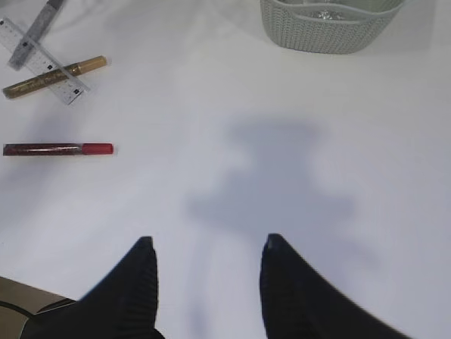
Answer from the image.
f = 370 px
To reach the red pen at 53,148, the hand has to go left.
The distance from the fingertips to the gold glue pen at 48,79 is 41.8 cm.
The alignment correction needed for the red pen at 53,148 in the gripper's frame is 17.4 cm left and 8.6 cm down.
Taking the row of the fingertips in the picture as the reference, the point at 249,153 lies above it.
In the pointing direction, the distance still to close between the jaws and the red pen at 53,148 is 31.1 cm.
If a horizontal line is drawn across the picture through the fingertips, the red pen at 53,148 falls above it.
